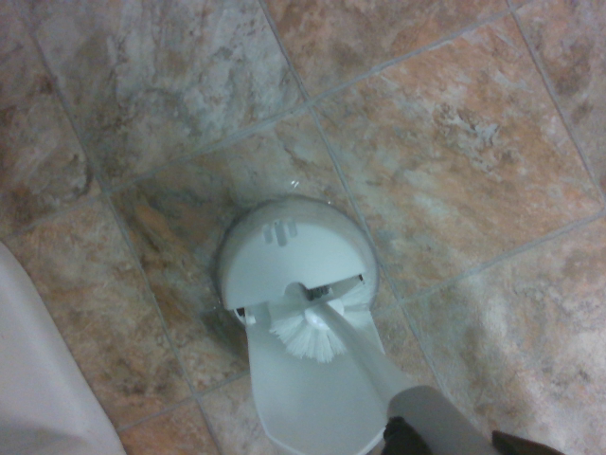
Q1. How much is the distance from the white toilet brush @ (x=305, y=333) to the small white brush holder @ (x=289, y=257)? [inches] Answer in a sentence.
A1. The white toilet brush @ (x=305, y=333) and the small white brush holder @ (x=289, y=257) sit about 3.2 inches from each other.

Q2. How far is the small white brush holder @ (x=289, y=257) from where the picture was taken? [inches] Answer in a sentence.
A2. The small white brush holder @ (x=289, y=257) lies at roughly 13.0 inches from the camera.

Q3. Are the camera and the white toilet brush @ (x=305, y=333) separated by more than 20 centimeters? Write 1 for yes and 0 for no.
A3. 1

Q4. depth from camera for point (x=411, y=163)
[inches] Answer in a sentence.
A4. Point (x=411, y=163) lies at roughly 19.8 inches from the camera.

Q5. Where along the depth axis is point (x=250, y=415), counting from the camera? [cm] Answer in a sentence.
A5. From the lens, point (x=250, y=415) is about 50.5 centimeters away.

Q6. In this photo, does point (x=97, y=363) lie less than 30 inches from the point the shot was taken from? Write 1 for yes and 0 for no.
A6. 1

